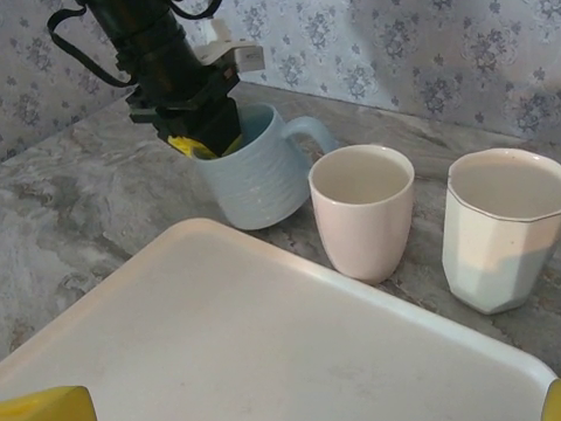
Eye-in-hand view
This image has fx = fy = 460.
(1) the depth at the pink mug at <362, 209>? Measure in millimetres. Just the number.
Solution: 323
(2) How far away does the surface at <506, 318> sit from the point where this was shot? Measure in millimetres. Just the number.
Solution: 345
(3) From where this photo was taken, how far away is the surface at <291, 350>? Measure in millimetres. Just the number.
Solution: 354
(4) Compute the depth of the white faceted mug at <506, 226> in camera coordinates. Measure in millimetres. Just the number.
Solution: 278
(5) How far off is the surface at <406, 283> from whoever took this picture? Measure in millimetres. Just the number.
Solution: 390
